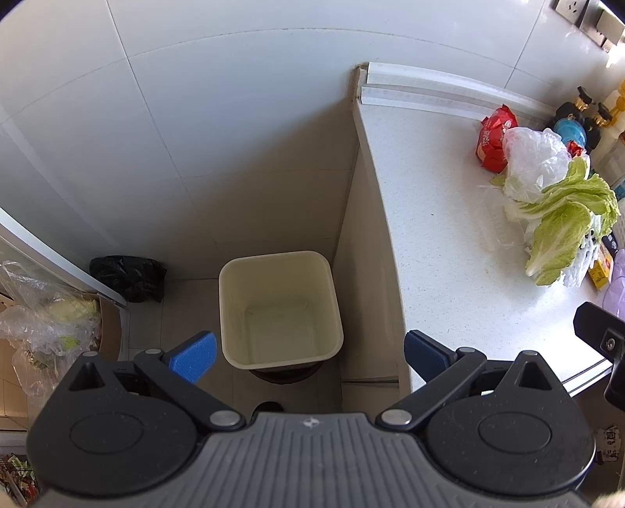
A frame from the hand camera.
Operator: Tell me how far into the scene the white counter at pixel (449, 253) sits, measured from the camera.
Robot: 0.284 m
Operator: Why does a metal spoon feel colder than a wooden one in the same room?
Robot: Metal conducts heat away from your hand faster than wood does.
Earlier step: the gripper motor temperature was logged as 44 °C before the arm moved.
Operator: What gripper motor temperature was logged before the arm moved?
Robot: 44 °C
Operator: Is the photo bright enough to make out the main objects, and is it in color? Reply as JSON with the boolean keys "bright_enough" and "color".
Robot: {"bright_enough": true, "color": true}
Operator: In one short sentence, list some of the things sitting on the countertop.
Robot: There are leafy greens, a clear plastic bag, a red packet and some bottles.
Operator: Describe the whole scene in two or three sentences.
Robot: The camera looks down on a corner with pale tiled walls, where an open cream bin stands on the floor beside a white counter. Leafy greens, plastic bags and a red packet sit on the counter, and more bags lie on the left side. Part of a dark gripper fills the bottom of the view.
